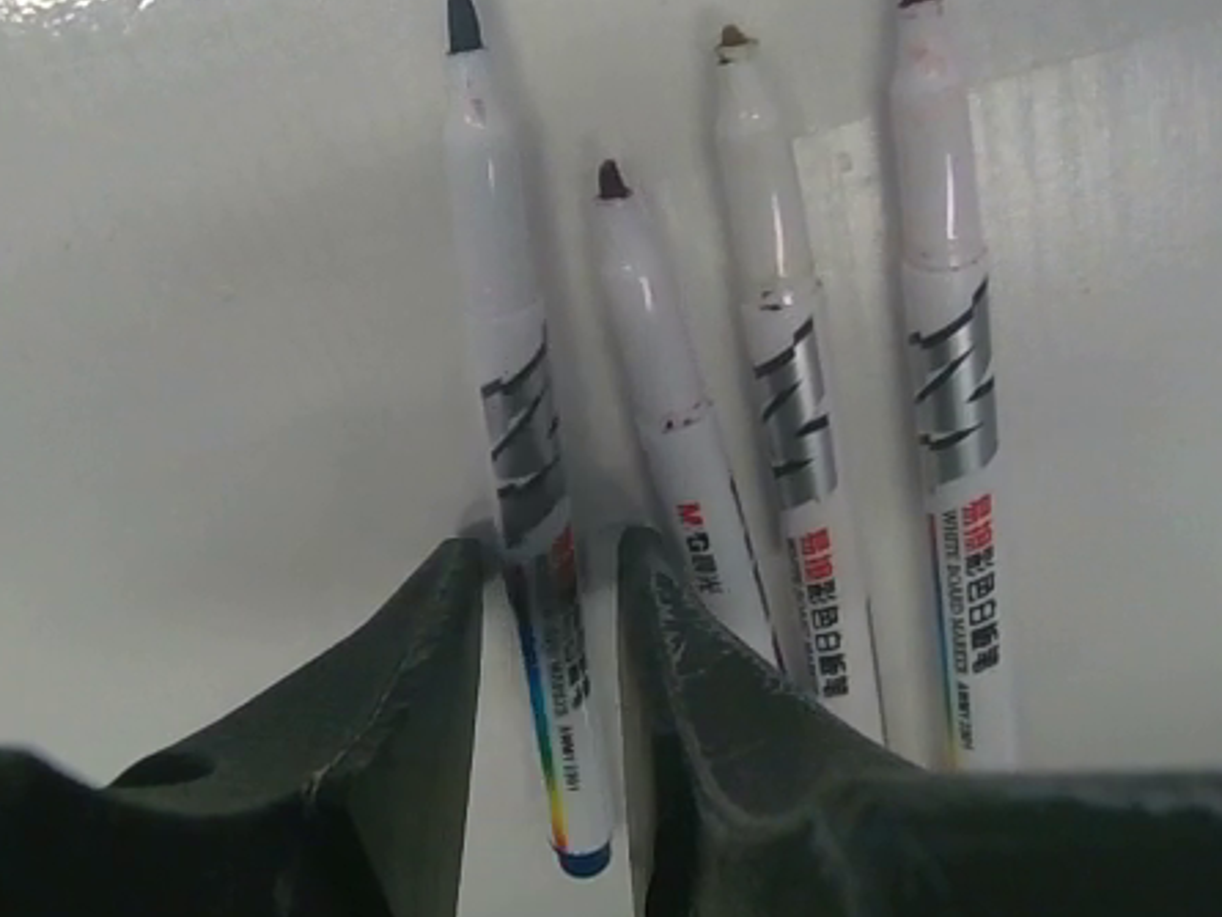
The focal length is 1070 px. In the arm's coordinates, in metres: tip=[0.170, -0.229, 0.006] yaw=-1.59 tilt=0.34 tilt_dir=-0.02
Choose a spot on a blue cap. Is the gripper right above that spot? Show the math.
Blue cap: pixel (580, 863)
Where the gripper would land: (550, 551)
Error right in the picture ~ 0.004 m
Error up in the picture ~ -0.056 m
Picture right, in the arm's axes = (cos(yaw), sin(yaw)) = (cos(-1.59), sin(-1.59)) = (-0.019, -1.000)
Picture up, in the arm's axes = (-sin(yaw), cos(yaw)) = (1.000, -0.019)
Move = error right * picture right + error up * picture up = 0.004 * (-0.019, -1.000) + (-0.056) * (1.000, -0.019) = (-0.056, -0.003) m
Goal = tip + move = (0.170, -0.229) + (-0.056, -0.003) = (0.114, -0.232) m
Distance to move = sqrt((-0.056)**2 + (-0.003)**2) = 0.056 m
Lined up (within 0.02 m)? 0.056 >= 0.02, so no
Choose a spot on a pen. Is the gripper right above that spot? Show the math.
Pen: pixel (506, 319)
Where the gripper would land: (550, 551)
Error right in the picture ~ -0.005 m
Error up in the picture ~ 0.037 m
Picture right, in the arm's axes = (cos(yaw), sin(yaw)) = (cos(-1.59), sin(-1.59)) = (-0.019, -1.000)
Picture up, in the arm's axes = (-sin(yaw), cos(yaw)) = (1.000, -0.019)
Move = error right * picture right + error up * picture up = -0.005 * (-0.019, -1.000) + 0.037 * (1.000, -0.019) = (0.037, 0.004) m
Goal = tip + move = (0.170, -0.229) + (0.037, 0.004) = (0.207, -0.225) m
Distance to move = sqrt(0.037**2 + 0.004**2) = 0.037 m
Lined up (within 0.02 m)? 0.037 >= 0.02, so no
